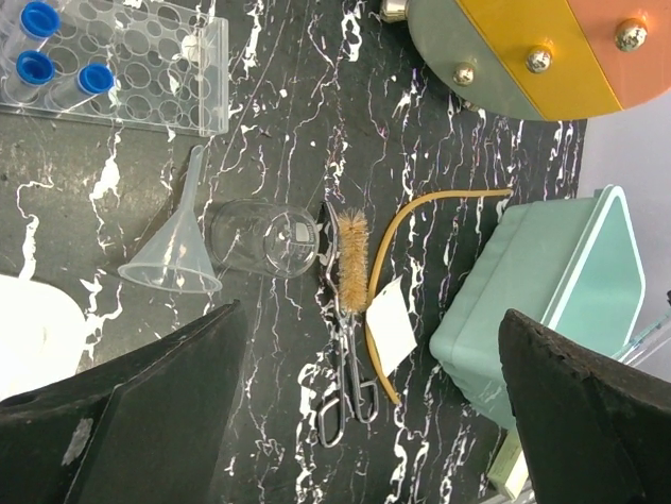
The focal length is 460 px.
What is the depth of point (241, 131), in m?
0.357
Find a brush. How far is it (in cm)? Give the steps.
Position in the image: (351, 218)
Opposite edges: (352, 209), (353, 313)
Size in the image = sqrt((353 - 352)**2 + (313 - 209)**2) = 104 px
Real size ~ 9.5 cm
Distance = focal length * real size / size in the image = 460 * 9.5 / 104 = 42.0 cm
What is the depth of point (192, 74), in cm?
32.4
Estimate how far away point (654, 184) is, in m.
0.742
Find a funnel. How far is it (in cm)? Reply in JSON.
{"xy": [170, 266], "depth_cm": 29.7}
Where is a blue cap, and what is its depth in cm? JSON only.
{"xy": [35, 69], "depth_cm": 20.1}
